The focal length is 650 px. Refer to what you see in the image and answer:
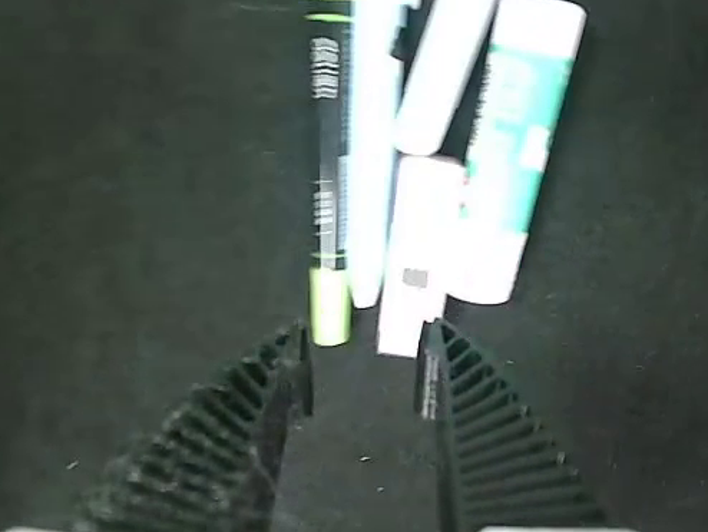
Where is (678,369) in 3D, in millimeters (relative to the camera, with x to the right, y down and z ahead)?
(108, 34, 216)

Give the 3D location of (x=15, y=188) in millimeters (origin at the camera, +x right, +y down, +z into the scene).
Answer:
(-105, -24, 202)

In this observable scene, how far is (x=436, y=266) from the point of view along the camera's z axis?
19.1cm

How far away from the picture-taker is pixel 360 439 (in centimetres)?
22.8

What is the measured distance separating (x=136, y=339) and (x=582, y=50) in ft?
0.542

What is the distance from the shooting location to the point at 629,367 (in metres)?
0.216

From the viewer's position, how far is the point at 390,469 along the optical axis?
9.12 inches

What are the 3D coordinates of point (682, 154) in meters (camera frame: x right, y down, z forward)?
(0.098, -0.033, 0.193)

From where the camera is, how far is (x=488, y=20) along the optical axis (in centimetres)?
18.0

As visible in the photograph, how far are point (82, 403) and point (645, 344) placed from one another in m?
0.191

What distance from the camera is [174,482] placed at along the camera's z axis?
96 millimetres

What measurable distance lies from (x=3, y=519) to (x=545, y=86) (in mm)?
239

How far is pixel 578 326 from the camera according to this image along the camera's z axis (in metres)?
0.212

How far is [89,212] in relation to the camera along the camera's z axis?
204 millimetres

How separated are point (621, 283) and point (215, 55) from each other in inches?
5.63

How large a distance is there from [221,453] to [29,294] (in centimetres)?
14.2

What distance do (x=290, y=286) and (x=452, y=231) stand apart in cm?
5.6

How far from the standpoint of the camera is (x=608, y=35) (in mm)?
182
